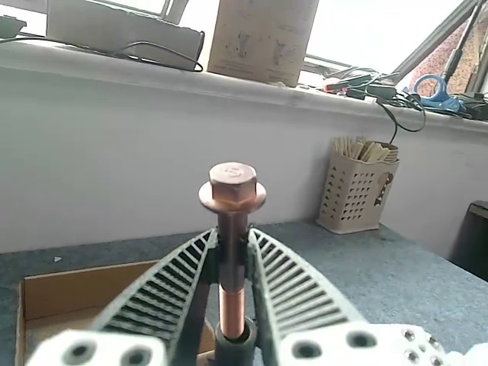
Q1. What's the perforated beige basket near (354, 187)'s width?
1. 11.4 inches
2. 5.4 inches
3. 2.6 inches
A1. 2.

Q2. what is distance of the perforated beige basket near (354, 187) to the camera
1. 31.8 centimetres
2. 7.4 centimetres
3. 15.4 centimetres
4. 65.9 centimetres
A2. 4.

